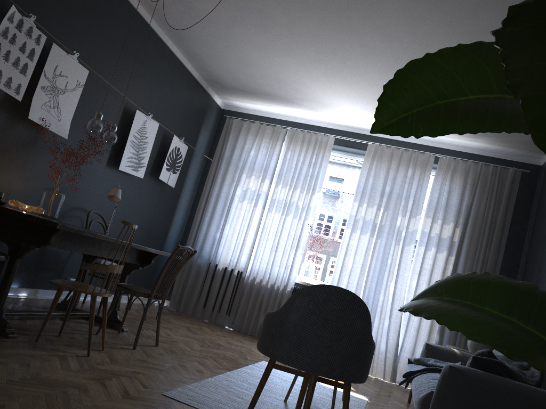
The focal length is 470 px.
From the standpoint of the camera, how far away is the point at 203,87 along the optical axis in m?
6.32

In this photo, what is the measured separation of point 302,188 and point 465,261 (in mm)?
2166

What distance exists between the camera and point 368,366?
2540 millimetres

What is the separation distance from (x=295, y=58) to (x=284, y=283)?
2731mm

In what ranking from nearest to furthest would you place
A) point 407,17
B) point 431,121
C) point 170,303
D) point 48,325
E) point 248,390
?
point 431,121
point 248,390
point 48,325
point 407,17
point 170,303

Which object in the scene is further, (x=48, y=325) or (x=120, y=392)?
(x=48, y=325)

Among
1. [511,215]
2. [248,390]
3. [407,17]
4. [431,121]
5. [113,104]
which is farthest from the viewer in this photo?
[511,215]

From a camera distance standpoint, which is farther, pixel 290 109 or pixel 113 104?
pixel 290 109

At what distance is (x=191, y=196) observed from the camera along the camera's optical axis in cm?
671

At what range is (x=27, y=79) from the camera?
11.8 feet

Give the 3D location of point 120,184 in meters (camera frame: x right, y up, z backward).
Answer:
(-1.65, 0.30, -5.13)

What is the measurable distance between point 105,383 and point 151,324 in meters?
2.24

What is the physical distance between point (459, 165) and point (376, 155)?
3.30 ft

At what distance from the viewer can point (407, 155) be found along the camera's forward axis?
5.94 metres

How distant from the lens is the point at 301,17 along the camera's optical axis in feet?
13.5

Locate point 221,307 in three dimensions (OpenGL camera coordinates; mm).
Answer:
(-679, -1242, -6176)

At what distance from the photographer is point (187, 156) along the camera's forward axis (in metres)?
6.34

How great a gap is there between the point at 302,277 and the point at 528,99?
230 inches

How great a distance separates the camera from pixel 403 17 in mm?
3716

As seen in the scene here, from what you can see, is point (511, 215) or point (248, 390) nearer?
point (248, 390)

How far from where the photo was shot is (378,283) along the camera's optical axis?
18.6 ft

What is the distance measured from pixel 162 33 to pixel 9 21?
6.66 ft

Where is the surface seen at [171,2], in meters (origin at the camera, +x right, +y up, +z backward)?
(-0.97, 2.00, -4.49)
